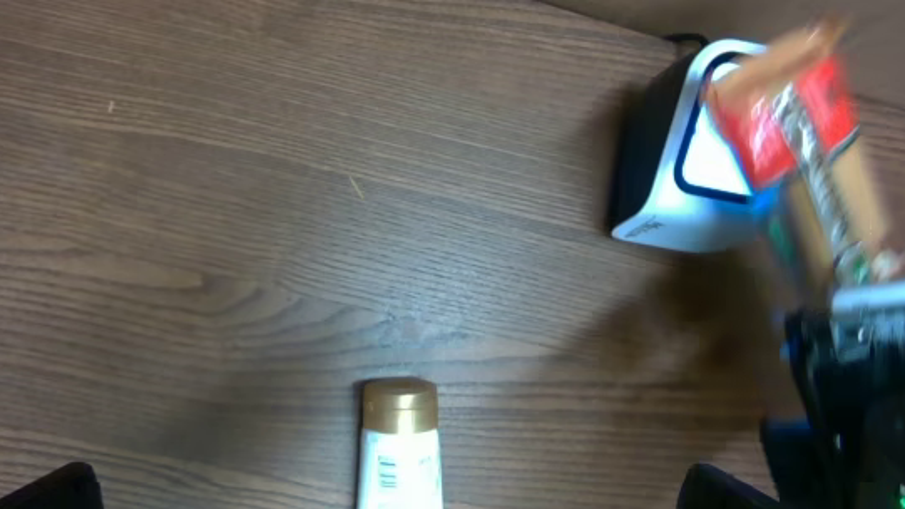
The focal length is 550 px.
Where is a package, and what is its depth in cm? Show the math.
Pixel: (782, 102)
Edge pixels: (768, 47), (858, 285)
Span in pixels = √((858 − 768)² + (285 − 47)²) = 254 px
Physical span ≈ 12.8 cm
Distance = focal length × physical span ÷ span in pixels = 550 × 12.8 ÷ 254 = 27.7 cm
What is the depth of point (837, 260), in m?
0.258
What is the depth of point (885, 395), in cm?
24.6
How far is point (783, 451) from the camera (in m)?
0.290
